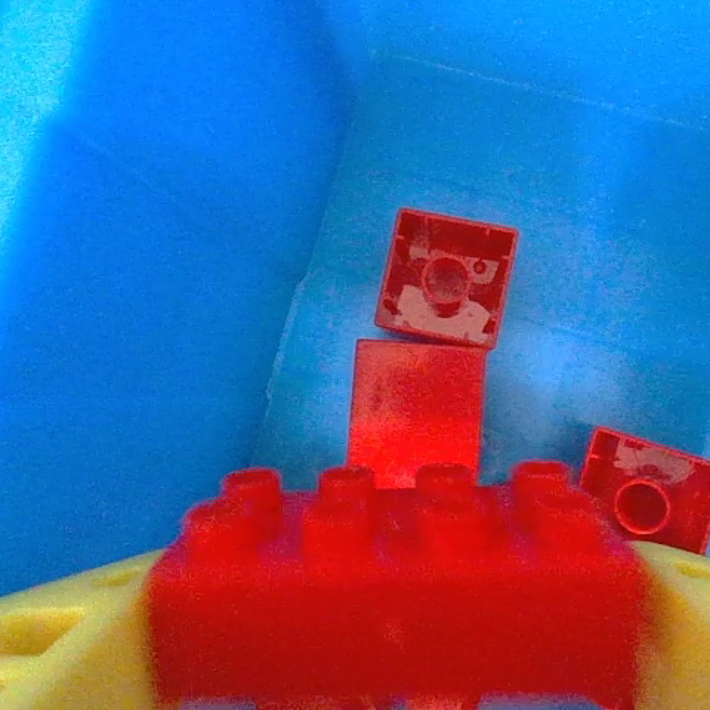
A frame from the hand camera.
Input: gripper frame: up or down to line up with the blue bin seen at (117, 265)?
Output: up
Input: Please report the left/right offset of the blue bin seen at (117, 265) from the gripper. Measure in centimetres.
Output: left: 4.9 centimetres
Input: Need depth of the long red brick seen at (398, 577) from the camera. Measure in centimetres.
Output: 7.2 centimetres
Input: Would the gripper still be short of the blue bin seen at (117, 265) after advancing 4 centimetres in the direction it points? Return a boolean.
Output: false
